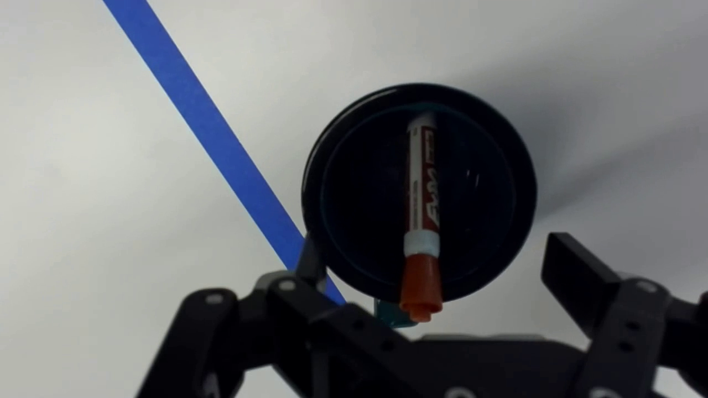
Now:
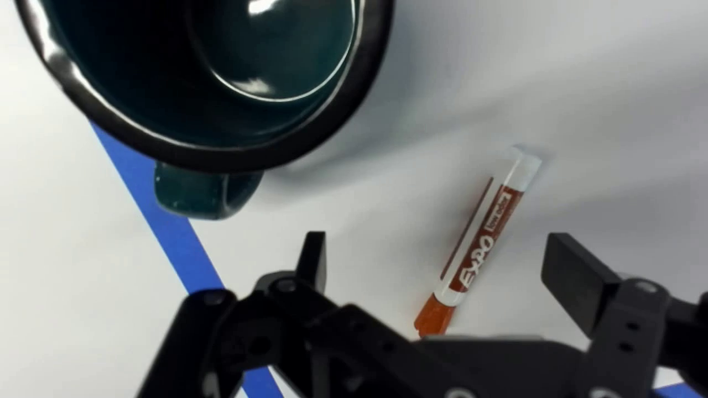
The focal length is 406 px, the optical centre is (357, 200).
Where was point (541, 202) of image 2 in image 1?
[629, 250]
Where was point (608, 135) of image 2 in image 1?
[675, 192]
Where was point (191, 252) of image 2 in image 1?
hidden
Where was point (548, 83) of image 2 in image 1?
[620, 163]
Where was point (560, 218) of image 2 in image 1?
[648, 260]
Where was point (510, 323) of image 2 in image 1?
hidden
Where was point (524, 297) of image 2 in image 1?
hidden
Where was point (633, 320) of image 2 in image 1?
on the gripper
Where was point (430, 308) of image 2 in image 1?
hidden
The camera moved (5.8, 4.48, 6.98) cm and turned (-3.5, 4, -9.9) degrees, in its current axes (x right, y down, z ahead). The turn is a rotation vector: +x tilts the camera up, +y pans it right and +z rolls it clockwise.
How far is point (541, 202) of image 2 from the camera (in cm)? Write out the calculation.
In image 1: (629, 250)
Lens distortion: small
With the camera's turn undone = (629, 250) rotated by (3.5, -4, 9.9) degrees = (578, 265)
Disparity in y = 265 - 202 = 63 px
Pixels from centre = 265 - 200 = 65 px
Depth = (focal length * move down - pixels from centre * move ahead) / disparity = (406 * 4.48 - 65 * 6.98) / 63 = (1818.88 - 453.7) / 63 = 1365.18 / 63 = 21.7 cm
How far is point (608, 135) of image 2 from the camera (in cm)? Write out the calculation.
In image 1: (675, 192)
Lens distortion: small
With the camera's turn undone = (675, 192) rotated by (3.5, -4, 9.9) degrees = (630, 218)
Disparity in y = 218 - 135 = 83 px
Pixels from centre = 218 - 200 = 18 px
Depth = (focal length * move down - pixels from centre * move ahead) / disparity = (406 * 4.48 - 18 * 6.98) / 83 = (1818.88 - 125.64) / 83 = 1693.24 / 83 = 20.4 cm
